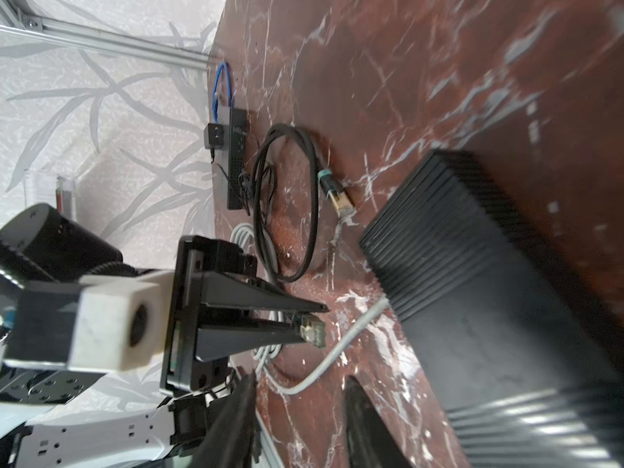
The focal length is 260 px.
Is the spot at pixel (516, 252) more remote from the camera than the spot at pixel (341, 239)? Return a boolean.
False

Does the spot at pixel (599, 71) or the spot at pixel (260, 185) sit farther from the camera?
The spot at pixel (260, 185).

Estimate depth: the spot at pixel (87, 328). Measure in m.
Roughly 0.096m.

